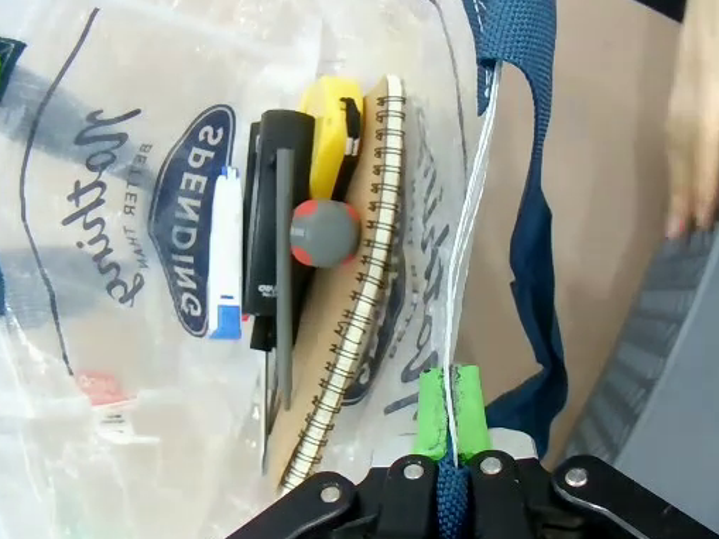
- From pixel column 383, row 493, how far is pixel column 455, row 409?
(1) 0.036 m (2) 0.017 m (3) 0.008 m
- (1)
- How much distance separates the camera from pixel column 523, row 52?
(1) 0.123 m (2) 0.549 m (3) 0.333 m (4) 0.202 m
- (1)
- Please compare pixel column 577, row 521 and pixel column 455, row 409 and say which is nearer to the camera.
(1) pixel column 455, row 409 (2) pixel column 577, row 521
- (2)
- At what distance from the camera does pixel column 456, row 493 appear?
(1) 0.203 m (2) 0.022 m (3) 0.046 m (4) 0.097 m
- (4)
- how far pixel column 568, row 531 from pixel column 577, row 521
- 0.004 m
